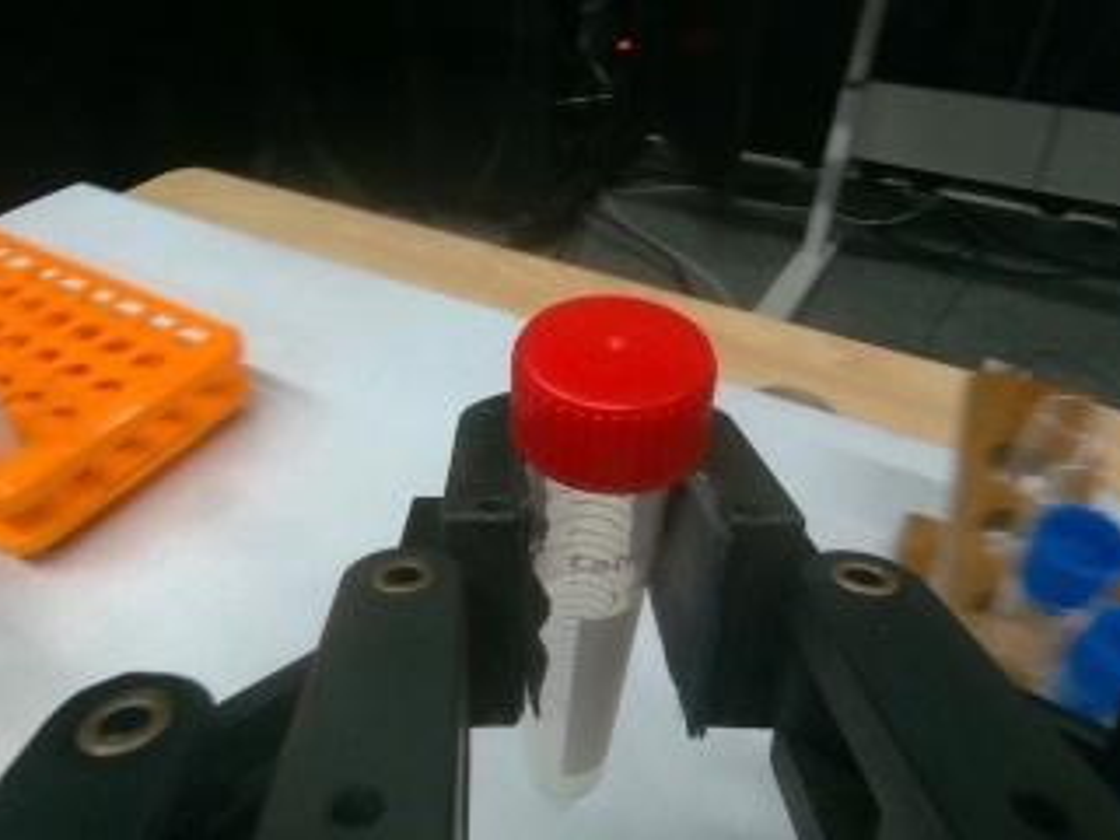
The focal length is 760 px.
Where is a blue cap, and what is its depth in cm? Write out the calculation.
Position in the image: (1079, 554)
Edges: (1031, 596), (1108, 519)
Apparent span = √((1108 − 1031)² + (596 − 519)²) = 109 px
Real span ≈ 2.0 cm
Distance from the camera = focal length × real span ÷ apparent span = 760 × 2.0 ÷ 109 = 13.9 cm
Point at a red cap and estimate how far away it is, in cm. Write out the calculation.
Position in the image: (614, 358)
Edges: (512, 395), (712, 395)
Apparent span = 712 − 512 = 200 px
Real span ≈ 2.1 cm
Distance from the camera = focal length × real span ÷ apparent span = 760 × 2.1 ÷ 200 = 8.0 cm
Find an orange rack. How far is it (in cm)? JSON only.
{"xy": [113, 376], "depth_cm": 31.9}
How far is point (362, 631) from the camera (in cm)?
6.3
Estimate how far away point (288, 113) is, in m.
1.539
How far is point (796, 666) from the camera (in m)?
0.074
